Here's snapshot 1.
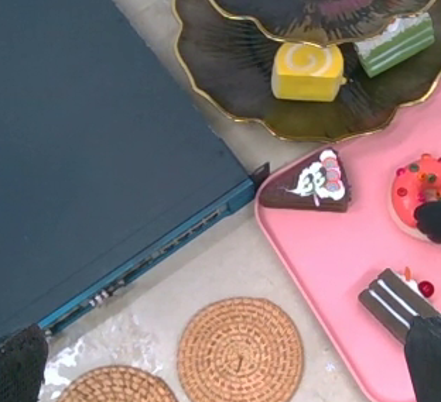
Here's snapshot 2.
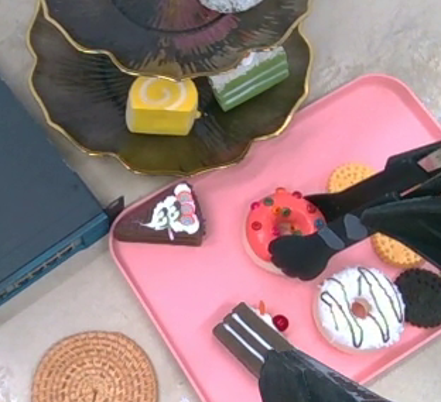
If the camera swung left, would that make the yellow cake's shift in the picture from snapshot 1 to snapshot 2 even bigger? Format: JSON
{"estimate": "no"}

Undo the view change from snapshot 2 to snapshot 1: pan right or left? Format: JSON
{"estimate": "right"}

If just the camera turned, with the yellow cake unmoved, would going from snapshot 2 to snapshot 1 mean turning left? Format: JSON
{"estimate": "yes"}

